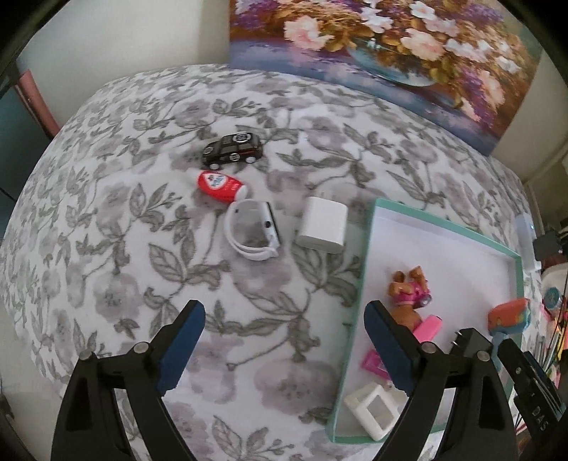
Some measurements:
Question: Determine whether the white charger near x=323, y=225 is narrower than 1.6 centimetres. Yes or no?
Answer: No.

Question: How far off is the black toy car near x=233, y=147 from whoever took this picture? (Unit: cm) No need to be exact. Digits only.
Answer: 22

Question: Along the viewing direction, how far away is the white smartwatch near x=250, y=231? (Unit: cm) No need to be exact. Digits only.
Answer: 21

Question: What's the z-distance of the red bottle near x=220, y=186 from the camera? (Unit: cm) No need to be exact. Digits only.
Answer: 21

